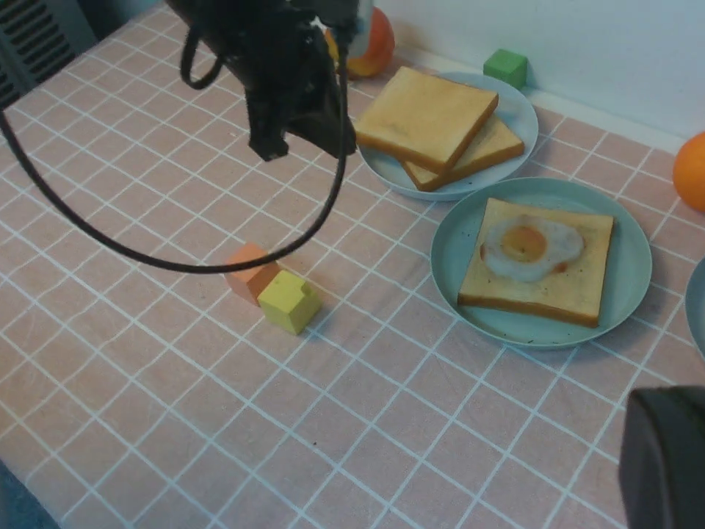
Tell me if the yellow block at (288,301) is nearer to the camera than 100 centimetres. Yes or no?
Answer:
Yes
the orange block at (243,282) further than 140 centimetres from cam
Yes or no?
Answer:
No
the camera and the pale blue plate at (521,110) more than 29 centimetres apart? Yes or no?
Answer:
Yes
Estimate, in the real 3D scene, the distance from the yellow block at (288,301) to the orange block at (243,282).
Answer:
~5.0 centimetres
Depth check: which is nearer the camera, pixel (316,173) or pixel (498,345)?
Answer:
Pixel (498,345)
